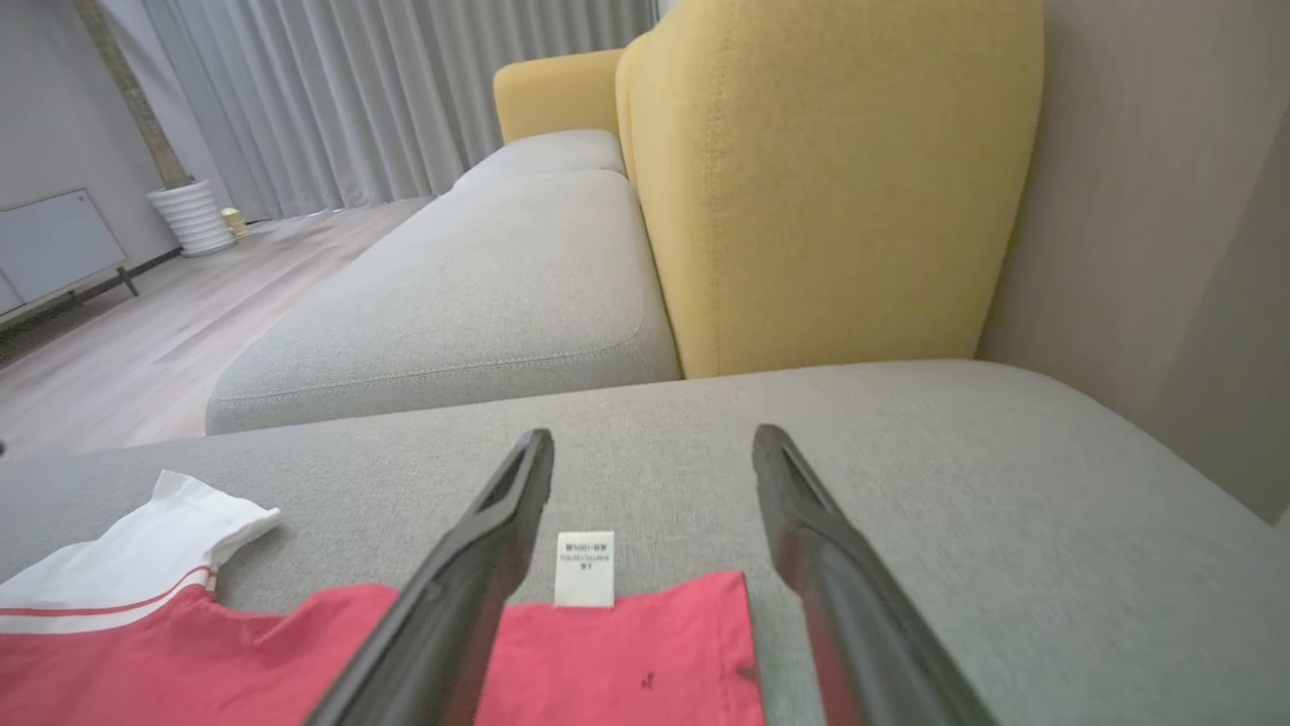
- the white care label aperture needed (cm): 2.6
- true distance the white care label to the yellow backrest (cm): 36.2
